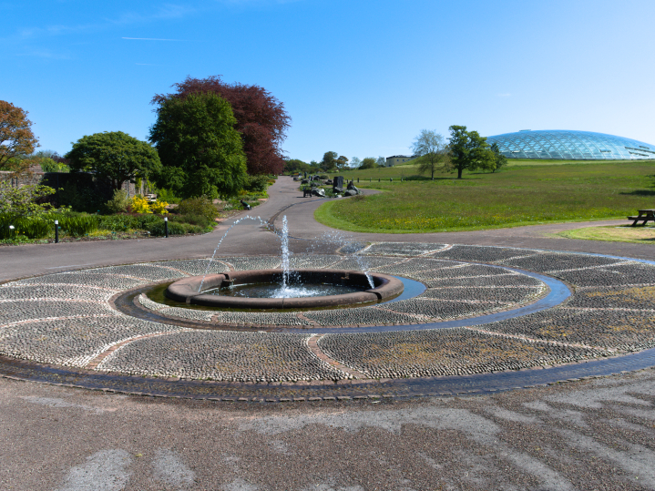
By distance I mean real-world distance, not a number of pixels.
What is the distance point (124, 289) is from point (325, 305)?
4.42 metres

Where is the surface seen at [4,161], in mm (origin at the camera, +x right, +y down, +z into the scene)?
(-22341, -5787, 33553)

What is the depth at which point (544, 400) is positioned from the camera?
14.1 feet

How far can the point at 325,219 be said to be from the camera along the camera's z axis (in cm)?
2736

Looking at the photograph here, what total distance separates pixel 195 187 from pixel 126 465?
31.9 m

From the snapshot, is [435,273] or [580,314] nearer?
[580,314]

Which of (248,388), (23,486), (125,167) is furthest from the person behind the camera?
(125,167)

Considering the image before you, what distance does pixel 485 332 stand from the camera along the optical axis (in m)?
6.50

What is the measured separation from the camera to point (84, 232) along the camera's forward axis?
18.8m

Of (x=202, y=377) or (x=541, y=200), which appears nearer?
(x=202, y=377)

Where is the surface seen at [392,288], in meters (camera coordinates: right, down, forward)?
(1.23, 0.81, 9.07)

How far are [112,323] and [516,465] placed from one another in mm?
5915

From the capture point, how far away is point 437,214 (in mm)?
29090

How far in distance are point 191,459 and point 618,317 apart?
6.47m

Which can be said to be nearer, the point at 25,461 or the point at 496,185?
the point at 25,461

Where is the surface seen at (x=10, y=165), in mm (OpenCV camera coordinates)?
(-23160, -5853, 35473)

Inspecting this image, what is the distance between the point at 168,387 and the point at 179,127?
32.4 metres

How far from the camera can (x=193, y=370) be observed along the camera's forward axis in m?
5.19

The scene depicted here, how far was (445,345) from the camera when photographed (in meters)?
5.94

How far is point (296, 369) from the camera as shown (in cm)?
520

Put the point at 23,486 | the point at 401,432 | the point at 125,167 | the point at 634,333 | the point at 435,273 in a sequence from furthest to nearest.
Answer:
the point at 125,167 → the point at 435,273 → the point at 634,333 → the point at 401,432 → the point at 23,486

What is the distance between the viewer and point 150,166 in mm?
31098

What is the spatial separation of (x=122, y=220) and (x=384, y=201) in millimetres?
24922
